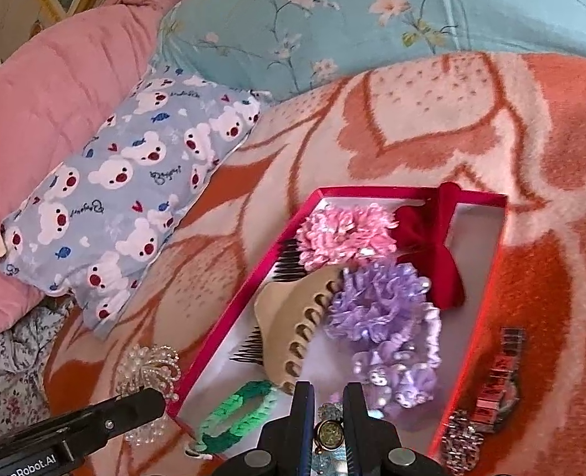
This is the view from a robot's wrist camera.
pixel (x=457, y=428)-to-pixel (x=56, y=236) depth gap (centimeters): 28.5
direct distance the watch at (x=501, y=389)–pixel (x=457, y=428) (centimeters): 3.8
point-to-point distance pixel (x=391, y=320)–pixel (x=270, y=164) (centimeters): 38.7
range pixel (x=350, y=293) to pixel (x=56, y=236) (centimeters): 47.5
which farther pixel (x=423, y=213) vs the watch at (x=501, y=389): pixel (x=423, y=213)
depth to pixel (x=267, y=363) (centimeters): 24.0
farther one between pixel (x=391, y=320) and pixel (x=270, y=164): pixel (x=270, y=164)
